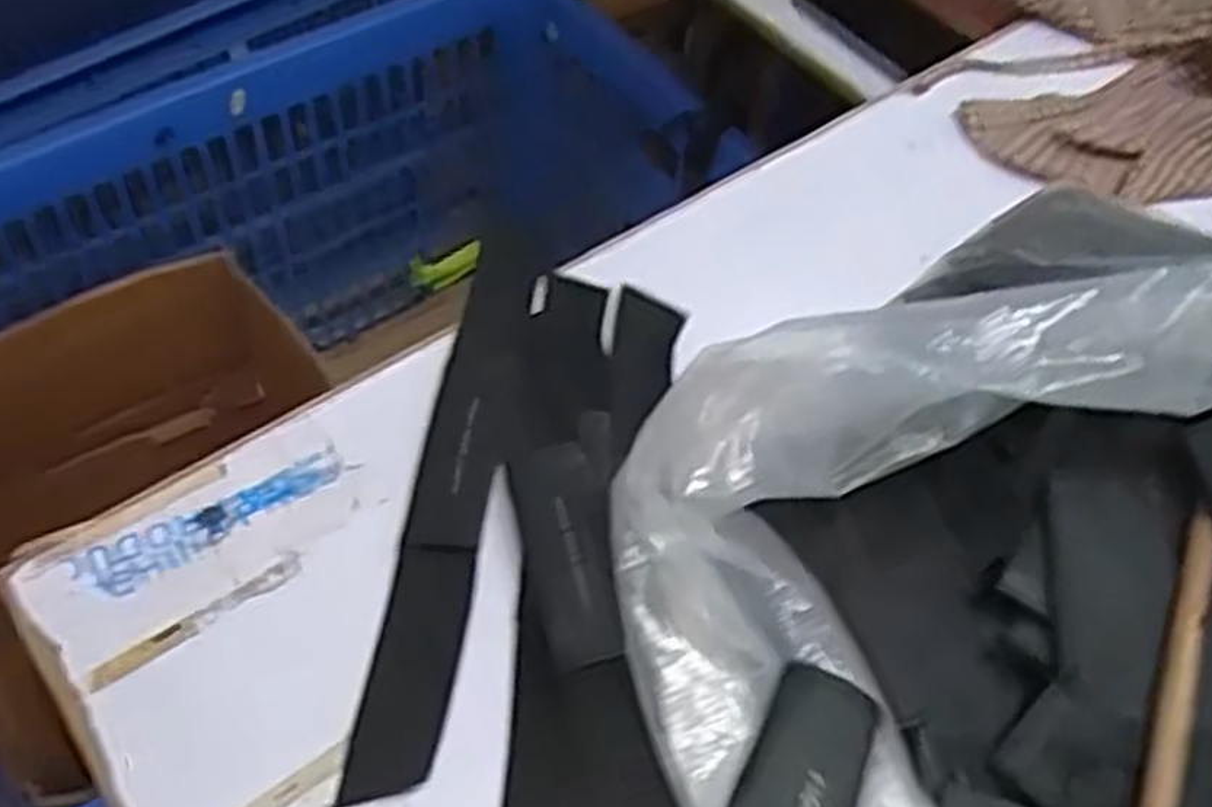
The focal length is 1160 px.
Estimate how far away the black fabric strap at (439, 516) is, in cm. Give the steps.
Endpoints: (520, 233), (379, 802)
True span ≈ 27.3 cm
Span in the image = sqrt((520 - 379)^2 + (802 - 233)^2) = 586 px
Distance = focal length * true span / span in the image = 1160 * 27.3 / 586 = 54.0 cm
